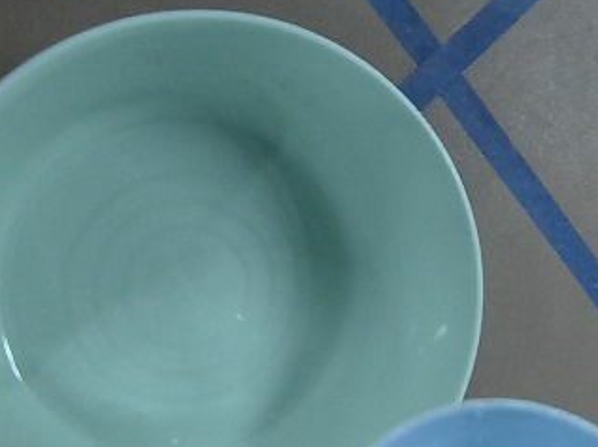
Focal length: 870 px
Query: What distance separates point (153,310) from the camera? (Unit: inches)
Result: 8.5 inches.
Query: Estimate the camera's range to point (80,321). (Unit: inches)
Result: 8.3 inches.
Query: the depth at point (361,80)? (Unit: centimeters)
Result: 19.1 centimeters.
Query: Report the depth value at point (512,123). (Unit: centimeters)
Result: 25.1 centimeters.
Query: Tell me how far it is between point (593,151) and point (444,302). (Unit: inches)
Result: 3.5 inches.
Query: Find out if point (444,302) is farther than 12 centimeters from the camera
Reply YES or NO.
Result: YES.
